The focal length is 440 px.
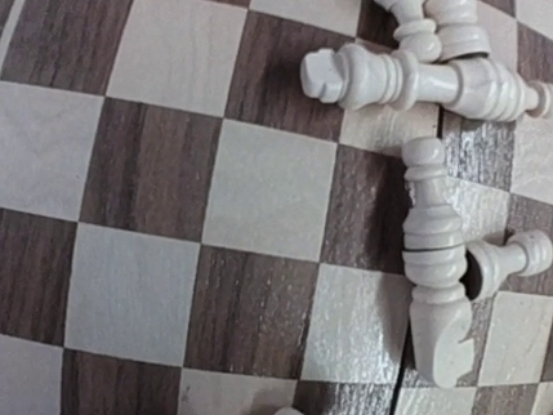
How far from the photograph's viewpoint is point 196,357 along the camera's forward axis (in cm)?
10.1

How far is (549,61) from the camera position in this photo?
0.424ft

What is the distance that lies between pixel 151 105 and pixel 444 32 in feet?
0.254

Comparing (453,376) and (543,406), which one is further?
(543,406)

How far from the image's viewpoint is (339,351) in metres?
0.108

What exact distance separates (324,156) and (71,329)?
0.075 m

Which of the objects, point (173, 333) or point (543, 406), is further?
point (543, 406)

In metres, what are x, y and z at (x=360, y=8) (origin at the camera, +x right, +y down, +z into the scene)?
(0.023, -0.056, 0.113)

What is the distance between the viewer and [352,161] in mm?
111

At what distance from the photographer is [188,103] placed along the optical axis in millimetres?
103

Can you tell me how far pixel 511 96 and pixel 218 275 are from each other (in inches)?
3.53

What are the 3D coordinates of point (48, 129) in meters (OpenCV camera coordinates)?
(-0.055, -0.019, 0.096)

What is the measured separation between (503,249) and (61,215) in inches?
4.44

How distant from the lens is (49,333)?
0.307 ft

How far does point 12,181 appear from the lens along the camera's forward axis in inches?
3.67

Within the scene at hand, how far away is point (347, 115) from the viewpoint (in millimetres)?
111

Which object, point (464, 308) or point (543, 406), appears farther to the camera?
point (543, 406)

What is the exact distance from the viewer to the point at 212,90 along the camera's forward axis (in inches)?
4.10

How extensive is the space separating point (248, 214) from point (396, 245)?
0.131ft

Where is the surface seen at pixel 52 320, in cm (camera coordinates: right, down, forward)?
(-5.4, 2.6, 9.4)

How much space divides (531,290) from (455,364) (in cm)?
4.5
